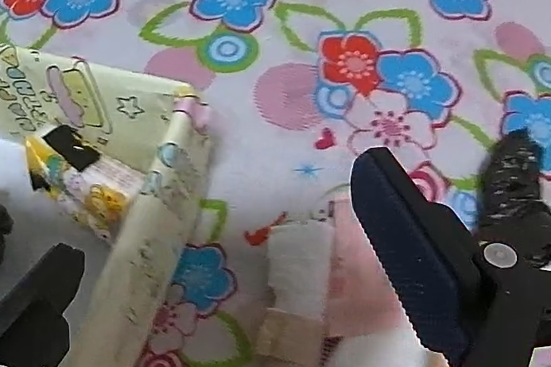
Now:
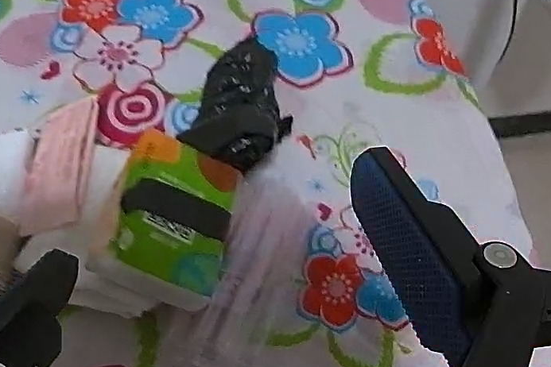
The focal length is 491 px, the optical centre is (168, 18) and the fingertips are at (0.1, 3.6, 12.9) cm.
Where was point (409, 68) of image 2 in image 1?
out of view
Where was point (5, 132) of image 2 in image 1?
[303, 220]
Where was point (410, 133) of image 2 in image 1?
out of view
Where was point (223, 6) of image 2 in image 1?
[477, 81]
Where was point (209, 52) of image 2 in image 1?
[474, 134]
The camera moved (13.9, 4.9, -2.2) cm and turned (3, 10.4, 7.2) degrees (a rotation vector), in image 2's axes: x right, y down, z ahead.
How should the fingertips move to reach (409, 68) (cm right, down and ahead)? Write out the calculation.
In image 1: out of view, so can't triangulate
Estimated depth ≈ 31.1 cm
Right of the camera ≈ 16.7 cm
Down from the camera ≈ 3.5 cm
Offset = (right, down, depth) - fingertips = (16.7, 3.5, 31.1) - (0.1, 3.6, 12.9) = (16.6, -0.1, 18.2) cm
Between the fingers? no
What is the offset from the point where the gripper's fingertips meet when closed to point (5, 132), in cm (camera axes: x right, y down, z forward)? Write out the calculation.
In image 1: (303, 220)
Lens distortion: too large to triangulate
Estimated depth ≈ 29.4 cm
Right of the camera ≈ -10.4 cm
Down from the camera ≈ 7.2 cm
Offset = (right, down, depth) - fingertips = (-10.4, 7.2, 29.4) - (0.1, 3.6, 12.9) = (-10.5, 3.6, 16.5) cm
Between the fingers? no
